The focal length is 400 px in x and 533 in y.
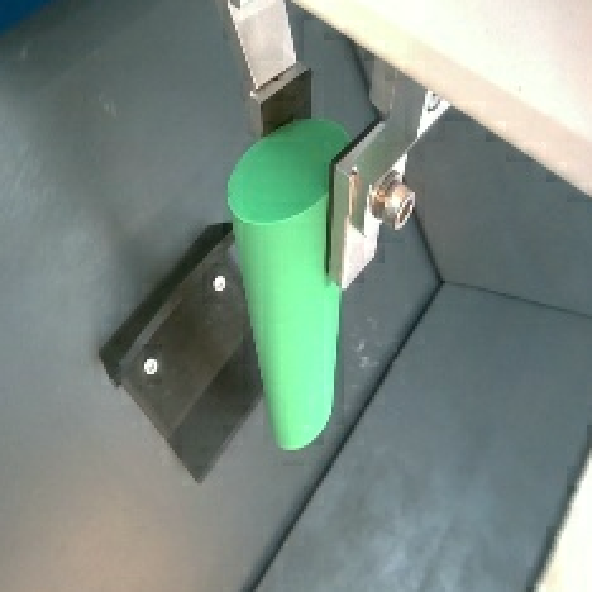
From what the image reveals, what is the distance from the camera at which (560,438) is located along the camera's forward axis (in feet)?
1.398

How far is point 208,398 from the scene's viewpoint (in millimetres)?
337

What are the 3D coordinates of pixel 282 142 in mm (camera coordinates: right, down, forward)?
(-4, -37, 128)

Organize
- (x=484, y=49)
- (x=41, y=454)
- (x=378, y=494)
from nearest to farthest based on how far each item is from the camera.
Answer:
(x=484, y=49)
(x=41, y=454)
(x=378, y=494)

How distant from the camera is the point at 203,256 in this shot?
28.5 cm

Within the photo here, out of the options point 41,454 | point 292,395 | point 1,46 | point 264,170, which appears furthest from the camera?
point 41,454

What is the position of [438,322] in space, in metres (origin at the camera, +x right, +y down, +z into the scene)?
(0.173, 0.024, 0.477)

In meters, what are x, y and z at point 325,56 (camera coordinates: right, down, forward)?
(0.029, -0.180, 0.396)

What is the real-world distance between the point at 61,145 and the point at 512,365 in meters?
0.477

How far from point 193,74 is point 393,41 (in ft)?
0.950

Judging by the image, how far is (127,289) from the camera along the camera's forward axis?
1.017 feet

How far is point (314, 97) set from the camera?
0.392 metres

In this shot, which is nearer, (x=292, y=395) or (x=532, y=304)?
(x=292, y=395)

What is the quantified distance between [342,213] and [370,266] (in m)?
0.339

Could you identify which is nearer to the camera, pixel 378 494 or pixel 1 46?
pixel 1 46

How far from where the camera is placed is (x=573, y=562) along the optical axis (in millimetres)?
441

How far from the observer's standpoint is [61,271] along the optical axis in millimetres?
286

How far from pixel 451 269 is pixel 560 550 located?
27.4 centimetres

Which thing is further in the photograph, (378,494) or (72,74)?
(378,494)

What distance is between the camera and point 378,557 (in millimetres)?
385

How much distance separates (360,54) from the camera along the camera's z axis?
1.337 feet

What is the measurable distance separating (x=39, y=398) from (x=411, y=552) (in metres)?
0.345

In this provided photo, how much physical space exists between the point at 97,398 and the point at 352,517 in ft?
0.842
